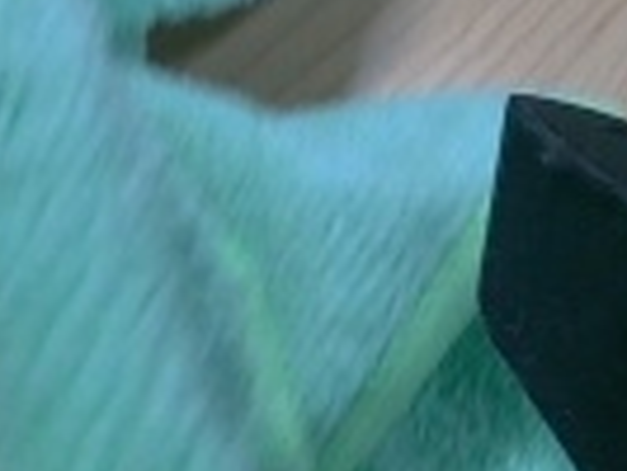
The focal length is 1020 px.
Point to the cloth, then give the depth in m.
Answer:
[172,322], 0.098 m

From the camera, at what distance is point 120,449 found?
9.5 centimetres

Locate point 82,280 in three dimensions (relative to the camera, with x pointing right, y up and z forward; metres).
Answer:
(-0.023, -0.004, 0.098)

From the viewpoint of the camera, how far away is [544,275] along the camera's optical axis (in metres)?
0.104

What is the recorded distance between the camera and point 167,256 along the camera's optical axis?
0.100 metres

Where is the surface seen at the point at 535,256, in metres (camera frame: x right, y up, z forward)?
(0.021, -0.002, 0.105)

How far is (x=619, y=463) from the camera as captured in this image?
0.093 metres

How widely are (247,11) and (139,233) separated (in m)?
0.120

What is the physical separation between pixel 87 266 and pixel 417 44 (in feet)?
0.418

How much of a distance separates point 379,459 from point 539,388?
0.047m

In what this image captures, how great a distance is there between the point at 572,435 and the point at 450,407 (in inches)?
2.16

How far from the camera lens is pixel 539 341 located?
0.105m

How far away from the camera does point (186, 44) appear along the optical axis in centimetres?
20.2

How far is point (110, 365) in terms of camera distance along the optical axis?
0.315 feet

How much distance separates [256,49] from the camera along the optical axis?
204 mm
